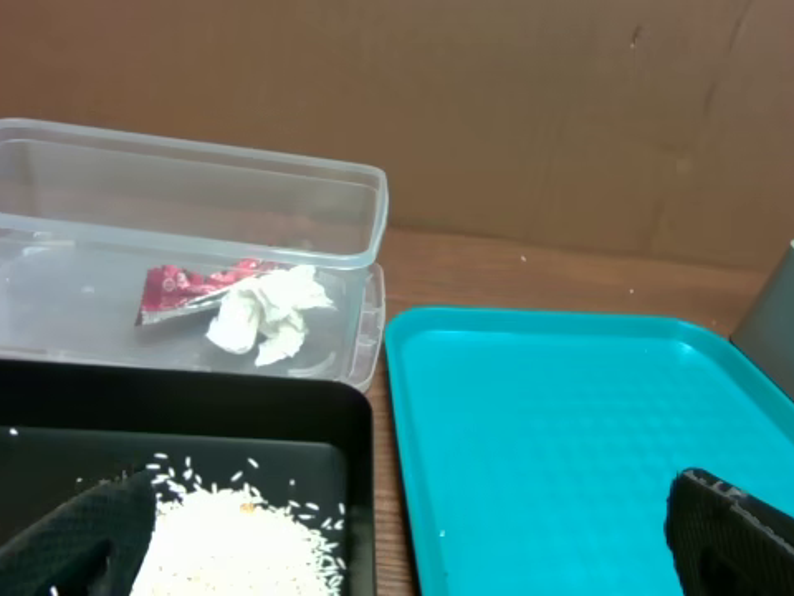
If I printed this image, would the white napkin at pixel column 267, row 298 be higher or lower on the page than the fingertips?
The white napkin at pixel column 267, row 298 is higher in the image.

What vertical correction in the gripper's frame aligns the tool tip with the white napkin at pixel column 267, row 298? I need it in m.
Shift 0.076 meters down.

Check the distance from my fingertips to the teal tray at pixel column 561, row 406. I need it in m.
The teal tray at pixel column 561, row 406 is 0.310 meters away.

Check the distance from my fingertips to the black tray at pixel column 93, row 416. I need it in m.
The black tray at pixel column 93, row 416 is 0.270 meters away.

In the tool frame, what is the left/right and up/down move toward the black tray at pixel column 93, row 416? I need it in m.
It's 0.178 meters left and 0.116 meters down in the gripper's frame.

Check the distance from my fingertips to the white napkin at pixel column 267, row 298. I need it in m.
The white napkin at pixel column 267, row 298 is 0.262 meters away.

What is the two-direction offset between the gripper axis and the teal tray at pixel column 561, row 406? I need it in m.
In the gripper's own frame, pointing the fingers straight at the teal tray at pixel column 561, row 406 calls for a shift of 0.105 meters right and 0.165 meters down.

